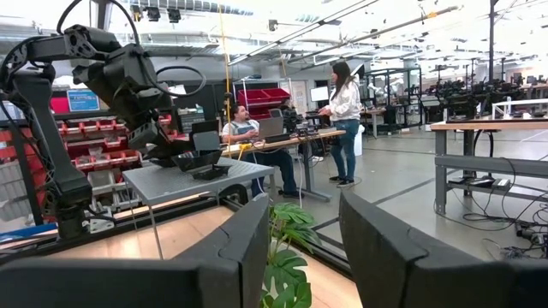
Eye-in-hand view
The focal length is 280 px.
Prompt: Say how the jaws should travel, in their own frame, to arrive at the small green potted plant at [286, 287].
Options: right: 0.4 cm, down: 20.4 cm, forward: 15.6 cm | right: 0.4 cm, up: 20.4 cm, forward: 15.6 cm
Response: right: 0.4 cm, down: 20.4 cm, forward: 15.6 cm

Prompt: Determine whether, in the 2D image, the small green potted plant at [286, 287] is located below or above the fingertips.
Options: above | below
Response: below

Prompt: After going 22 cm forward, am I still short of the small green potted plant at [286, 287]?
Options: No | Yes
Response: No

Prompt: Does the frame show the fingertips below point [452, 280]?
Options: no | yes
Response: no

